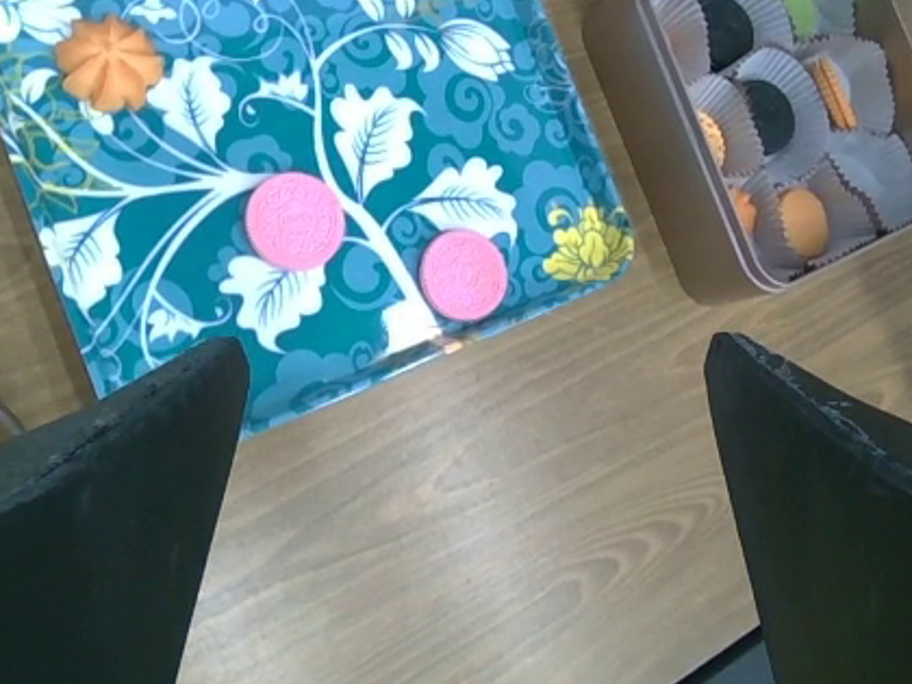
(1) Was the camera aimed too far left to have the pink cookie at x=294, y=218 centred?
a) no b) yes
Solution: a)
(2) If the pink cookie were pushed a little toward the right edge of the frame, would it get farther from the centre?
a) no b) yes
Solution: a)
